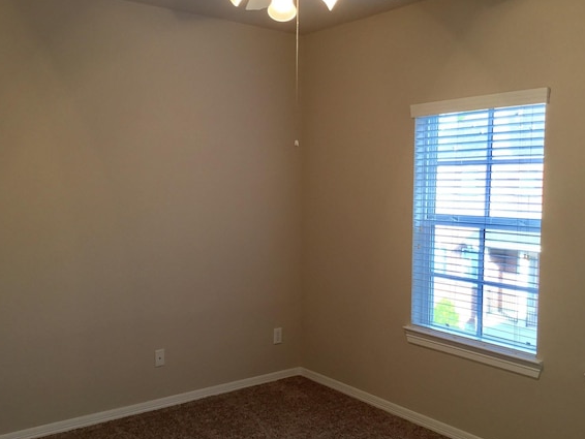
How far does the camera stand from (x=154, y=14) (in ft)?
11.8

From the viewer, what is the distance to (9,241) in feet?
10.3

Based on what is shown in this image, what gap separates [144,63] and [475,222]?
2236 millimetres

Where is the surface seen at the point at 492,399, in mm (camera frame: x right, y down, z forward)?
(1112, 1000, 3158)

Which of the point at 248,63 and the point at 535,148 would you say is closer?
the point at 535,148

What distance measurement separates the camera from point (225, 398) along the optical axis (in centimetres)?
392

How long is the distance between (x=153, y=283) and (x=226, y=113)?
1.27 meters

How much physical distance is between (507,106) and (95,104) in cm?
235

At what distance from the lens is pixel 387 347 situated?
12.3 feet

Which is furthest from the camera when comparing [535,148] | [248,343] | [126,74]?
[248,343]

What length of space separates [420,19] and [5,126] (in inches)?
97.6

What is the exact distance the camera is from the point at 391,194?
370cm

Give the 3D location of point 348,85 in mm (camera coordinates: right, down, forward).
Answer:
(390, -930, 3960)

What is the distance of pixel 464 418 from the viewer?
10.8ft

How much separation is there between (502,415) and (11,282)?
282 cm

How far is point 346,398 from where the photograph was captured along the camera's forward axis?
3.96 metres

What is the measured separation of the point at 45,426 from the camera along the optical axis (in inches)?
130

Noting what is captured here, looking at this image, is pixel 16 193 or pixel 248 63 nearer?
pixel 16 193

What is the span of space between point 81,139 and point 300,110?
5.52 feet

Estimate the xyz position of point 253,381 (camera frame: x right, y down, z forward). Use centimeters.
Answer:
(-29, 120, 420)

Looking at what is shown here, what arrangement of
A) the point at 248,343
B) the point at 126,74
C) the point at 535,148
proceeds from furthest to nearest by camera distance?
the point at 248,343 → the point at 126,74 → the point at 535,148

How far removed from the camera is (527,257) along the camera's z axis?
3003 mm

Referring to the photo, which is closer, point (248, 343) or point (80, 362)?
point (80, 362)
